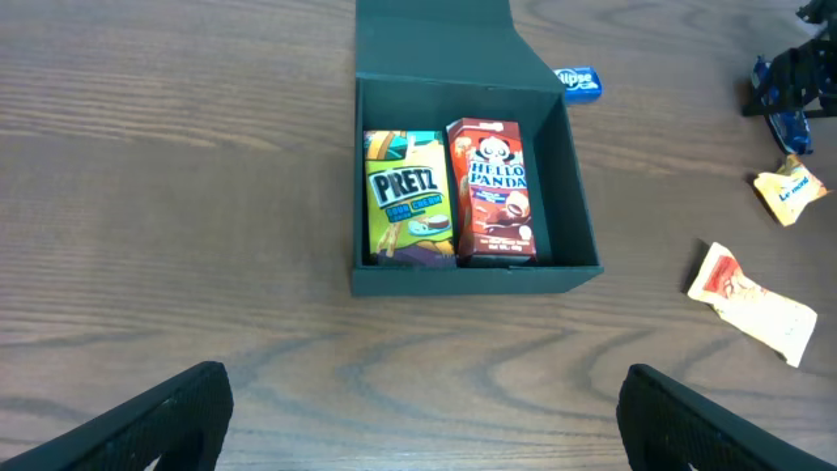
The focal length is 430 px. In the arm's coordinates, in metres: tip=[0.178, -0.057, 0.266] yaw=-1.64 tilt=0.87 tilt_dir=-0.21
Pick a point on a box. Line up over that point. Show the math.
Box: pixel (449, 66)
Going straight down, the gripper lands at: (364, 409)
Error right in the image ≈ 0.061 m
Error up in the image ≈ 0.310 m
Image right, in the arm's axes = (cos(yaw), sin(yaw)) = (cos(-1.64), sin(-1.64)) = (-0.069, -0.998)
Image up, in the arm's axes = (-sin(yaw), cos(yaw)) = (0.998, -0.069)
Move = error right × image right + error up × image up = 0.061 × (-0.069, -0.998) + 0.310 × (0.998, -0.069) = (0.305, -0.082) m
Target = tip + move = (0.178, -0.057) + (0.305, -0.082) = (0.483, -0.139) m
Distance to move = √(0.305² + (-0.082)²) = 0.316 m
Lined up before moving (within 0.02 m)? 0.316 ≥ 0.02, so no
